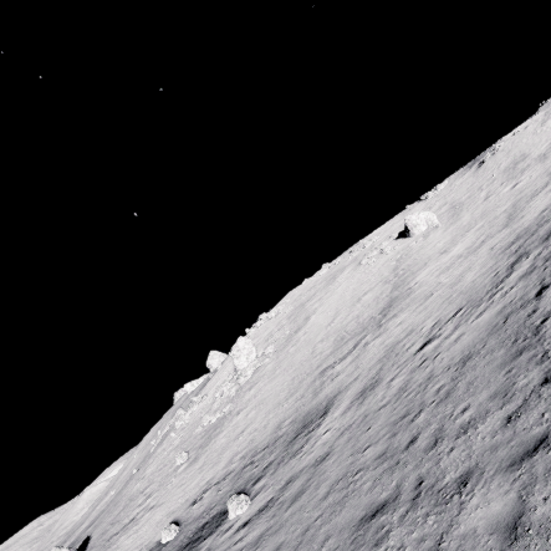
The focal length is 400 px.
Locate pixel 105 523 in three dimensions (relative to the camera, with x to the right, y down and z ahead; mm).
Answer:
(-16320, 24126, 38748)

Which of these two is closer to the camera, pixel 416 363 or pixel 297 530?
pixel 297 530

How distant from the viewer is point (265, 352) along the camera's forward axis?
4213 centimetres

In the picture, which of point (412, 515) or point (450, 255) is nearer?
point (412, 515)

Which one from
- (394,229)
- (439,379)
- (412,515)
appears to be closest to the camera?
(412,515)

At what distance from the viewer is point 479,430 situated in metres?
8.83

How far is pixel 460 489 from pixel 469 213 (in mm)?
32230

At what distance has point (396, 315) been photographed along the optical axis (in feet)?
84.5

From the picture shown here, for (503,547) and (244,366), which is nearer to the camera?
(503,547)

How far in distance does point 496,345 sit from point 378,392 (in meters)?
5.97

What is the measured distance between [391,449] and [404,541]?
3.97 m

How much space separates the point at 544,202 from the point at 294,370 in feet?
69.9

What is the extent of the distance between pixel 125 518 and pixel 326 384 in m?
22.6

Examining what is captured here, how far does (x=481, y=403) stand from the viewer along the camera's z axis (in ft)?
32.1

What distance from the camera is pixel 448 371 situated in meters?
13.1

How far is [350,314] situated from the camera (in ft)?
113

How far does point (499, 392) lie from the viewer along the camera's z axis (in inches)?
378

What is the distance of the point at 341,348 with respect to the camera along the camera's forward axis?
2841 centimetres

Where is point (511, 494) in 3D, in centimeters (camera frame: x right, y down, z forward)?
(418, 388, 647)

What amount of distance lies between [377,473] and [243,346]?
1432 inches

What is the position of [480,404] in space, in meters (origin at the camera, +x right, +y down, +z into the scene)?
(5.37, 3.40, 9.76)

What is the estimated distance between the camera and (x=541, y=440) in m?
7.03

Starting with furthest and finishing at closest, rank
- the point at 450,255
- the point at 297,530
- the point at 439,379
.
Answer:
the point at 450,255 → the point at 439,379 → the point at 297,530
